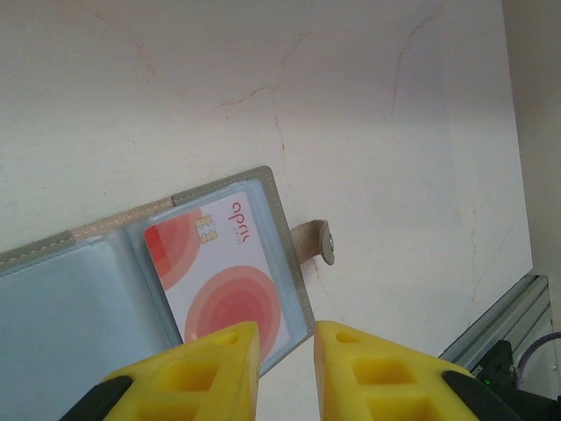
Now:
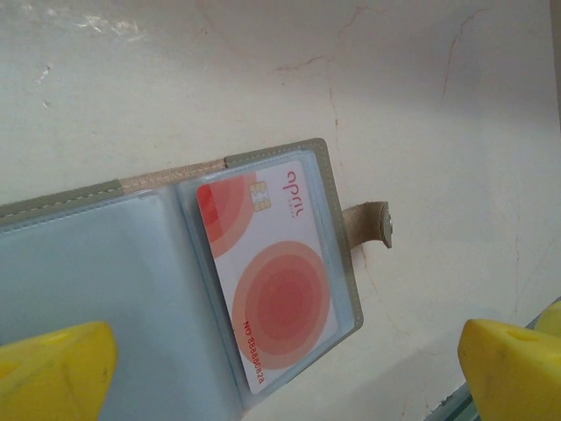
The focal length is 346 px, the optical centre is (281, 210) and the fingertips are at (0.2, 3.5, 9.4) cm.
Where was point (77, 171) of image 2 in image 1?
[31, 225]
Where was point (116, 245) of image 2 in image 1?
[70, 290]
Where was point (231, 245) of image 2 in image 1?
[180, 277]
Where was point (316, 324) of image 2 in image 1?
[267, 336]
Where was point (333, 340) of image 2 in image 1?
[286, 349]
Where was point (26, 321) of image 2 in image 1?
out of view
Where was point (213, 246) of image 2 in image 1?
[162, 280]
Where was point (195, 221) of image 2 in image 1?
[145, 259]
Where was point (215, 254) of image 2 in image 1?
[165, 287]
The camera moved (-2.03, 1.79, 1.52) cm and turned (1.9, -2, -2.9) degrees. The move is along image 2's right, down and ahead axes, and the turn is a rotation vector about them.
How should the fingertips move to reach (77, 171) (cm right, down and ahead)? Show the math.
Match in image 1: (31, 225)
Lens distortion: small
With the camera's turn undone = (31, 225) rotated by (-1.9, 2, 2.9) degrees = (48, 224)
Shift in y = 224 - 171 = 53 px
Pixels from centre = 224 - 210 = 14 px
Depth = (focal length · move down - pixels from centre · move ahead) / shift = (346 · 1.79 - 14 · 1.52) / 53 = (619.34 - 21.28) / 53 = 598.06 / 53 = 11.3 cm
Right of the camera = (x - centre x) · depth / focal length = (77 - 281) · 11.3 / 346 = -6.7 cm
Down from the camera = (y - centre y) · depth / focal length = (171 - 210) · 11.3 / 346 = -1.3 cm
From the fingertips = (right, down, depth) - fingertips = (-6.7, -1.3, 11.3) - (0.2, 3.5, 9.4) = (-6.9, -4.8, 1.9) cm
Would the fingertips close on that exact spot? no
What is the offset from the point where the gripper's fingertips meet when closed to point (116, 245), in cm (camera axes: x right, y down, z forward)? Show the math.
Match in image 1: (70, 290)
Lens distortion: small
With the camera's turn undone = (70, 290) rotated by (-1.9, 2, 2.9) degrees = (81, 290)
Shift in y = 290 - 245 = 45 px
Pixels from centre = 290 - 210 = 80 px
Depth = (focal length · move down - pixels from centre · move ahead) / shift = (346 · 1.79 - 80 · 1.52) / 45 = (619.34 - 121.6) / 45 = 497.74 / 45 = 11.1 cm
Right of the camera = (x - centre x) · depth / focal length = (116 - 281) · 11.1 / 346 = -5.3 cm
Down from the camera = (y - centre y) · depth / focal length = (245 - 210) · 11.1 / 346 = 1.1 cm
From the fingertips = (right, down, depth) - fingertips = (-5.3, 1.1, 11.1) - (0.2, 3.5, 9.4) = (-5.5, -2.4, 1.7) cm
Would the fingertips close on that exact spot? no
